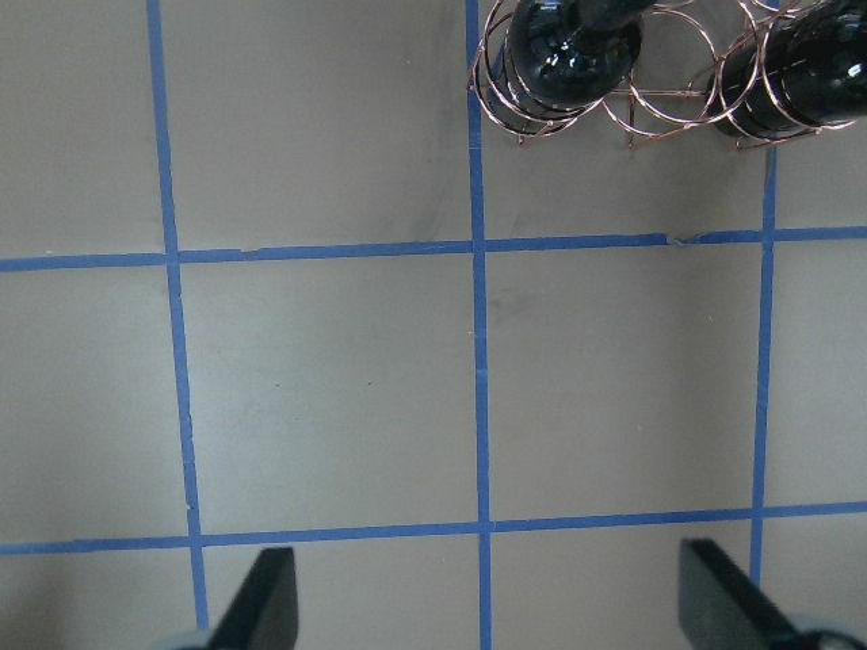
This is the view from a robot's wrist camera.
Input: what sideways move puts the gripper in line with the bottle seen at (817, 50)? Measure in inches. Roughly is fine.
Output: right by 8 inches
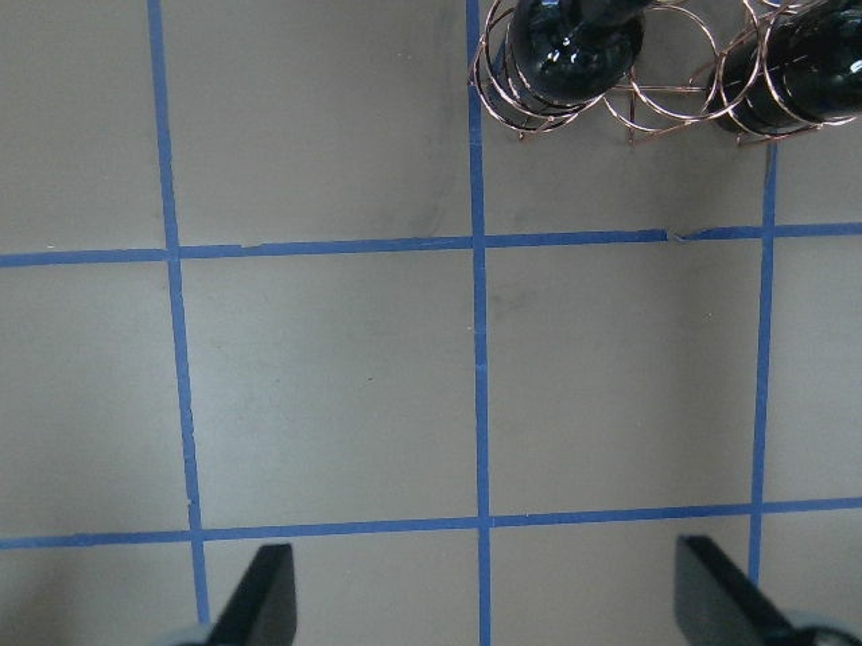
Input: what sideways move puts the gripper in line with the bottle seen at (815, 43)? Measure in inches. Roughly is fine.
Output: right by 8 inches
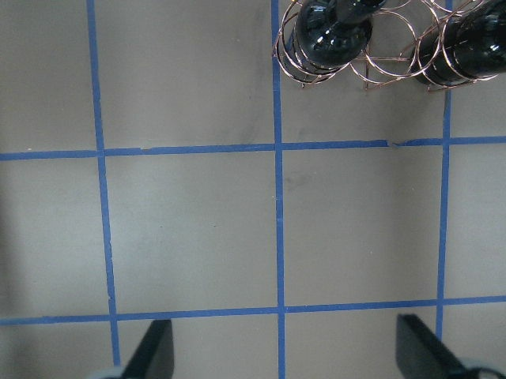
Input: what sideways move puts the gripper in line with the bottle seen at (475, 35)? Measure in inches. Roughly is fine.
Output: right by 8 inches
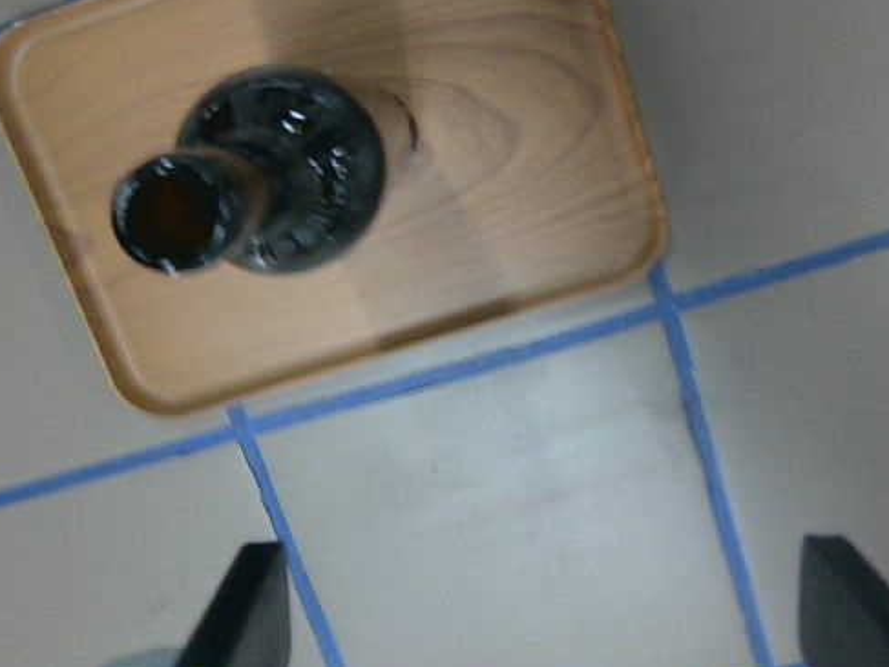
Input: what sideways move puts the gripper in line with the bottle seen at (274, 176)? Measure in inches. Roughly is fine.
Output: left by 3 inches
